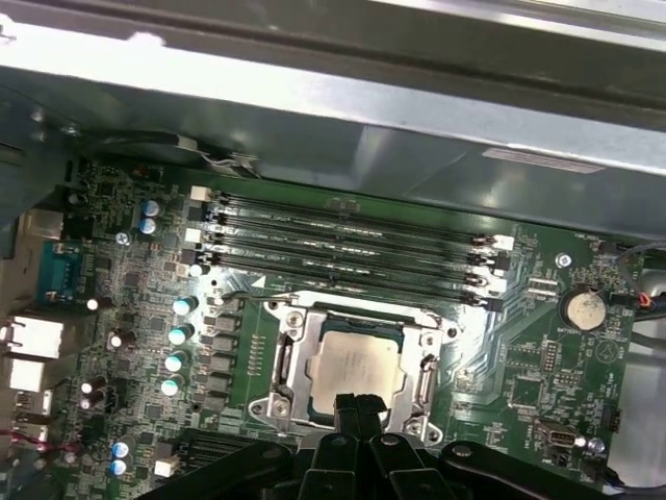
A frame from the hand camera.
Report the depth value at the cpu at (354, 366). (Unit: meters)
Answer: Its depth is about 0.207 meters.
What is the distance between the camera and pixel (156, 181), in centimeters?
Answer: Roughly 21.2 centimeters.
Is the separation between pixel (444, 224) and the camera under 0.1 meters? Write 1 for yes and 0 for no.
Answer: 0
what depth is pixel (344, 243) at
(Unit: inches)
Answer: Approximately 8.4 inches.
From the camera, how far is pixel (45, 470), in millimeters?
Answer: Roughly 211 millimeters.
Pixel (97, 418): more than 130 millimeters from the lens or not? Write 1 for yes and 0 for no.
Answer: 1
